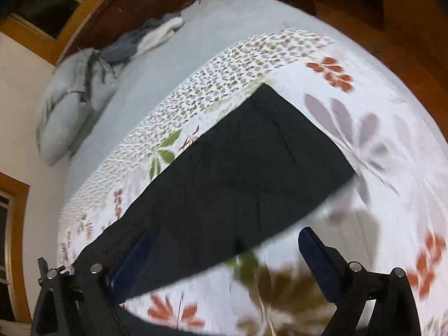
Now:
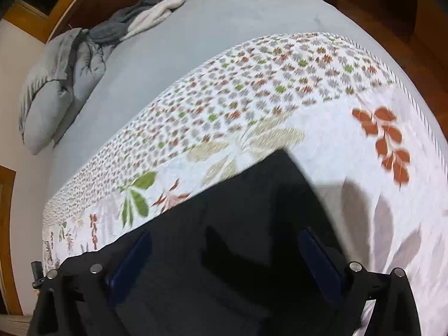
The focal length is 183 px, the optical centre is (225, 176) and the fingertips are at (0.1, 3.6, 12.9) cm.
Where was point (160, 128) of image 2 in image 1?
[181, 103]
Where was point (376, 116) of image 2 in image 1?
[322, 63]
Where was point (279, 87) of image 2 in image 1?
[259, 62]
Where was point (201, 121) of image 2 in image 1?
[211, 91]
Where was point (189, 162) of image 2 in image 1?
[206, 114]
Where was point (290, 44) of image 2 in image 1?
[264, 38]
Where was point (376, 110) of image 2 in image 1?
[321, 60]
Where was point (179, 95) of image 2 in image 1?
[194, 81]
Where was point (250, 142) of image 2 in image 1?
[245, 93]
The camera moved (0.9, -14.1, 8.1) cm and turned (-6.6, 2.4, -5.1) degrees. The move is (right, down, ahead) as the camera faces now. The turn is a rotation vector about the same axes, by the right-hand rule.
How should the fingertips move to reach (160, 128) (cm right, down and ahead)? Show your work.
Match in image 1: (181, 103)
Lens distortion: too large to triangulate
Depth by eye ≈ 29.6 cm
Right of the camera ≈ -11.4 cm
Down from the camera ≈ -8.3 cm
From the fingertips = (right, down, depth) - fingertips = (-11.4, -8.3, 29.6) - (0.1, 3.6, 12.9) = (-11.5, -11.9, 16.7) cm
Is that point where the fingertips would close? no
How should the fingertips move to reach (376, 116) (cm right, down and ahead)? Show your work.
Match in image 1: (322, 63)
Lens distortion: too large to triangulate
Depth by eye ≈ 14.1 cm
Right of the camera ≈ 16.6 cm
Down from the camera ≈ -6.5 cm
From the fingertips = (right, down, depth) - fingertips = (16.6, -6.5, 14.1) - (0.1, 3.6, 12.9) = (16.5, -10.1, 1.2) cm
Is that point where the fingertips would close? no
